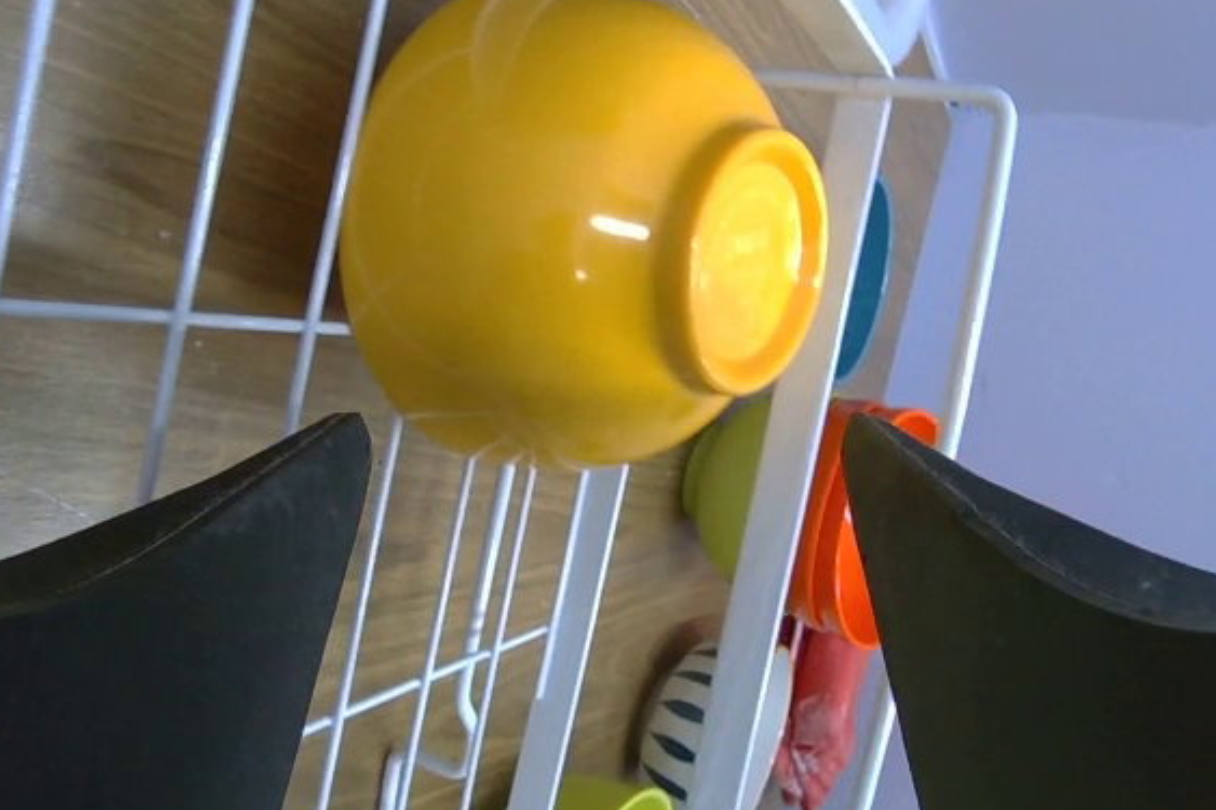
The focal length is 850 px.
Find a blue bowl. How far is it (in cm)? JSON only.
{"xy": [880, 255], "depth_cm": 49.6}
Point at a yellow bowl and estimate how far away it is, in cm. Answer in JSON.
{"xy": [582, 236], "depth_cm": 14.4}
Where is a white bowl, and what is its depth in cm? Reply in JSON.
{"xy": [679, 711], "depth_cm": 40.7}
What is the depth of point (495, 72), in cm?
14.8
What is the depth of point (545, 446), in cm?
16.9
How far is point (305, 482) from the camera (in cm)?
12.5
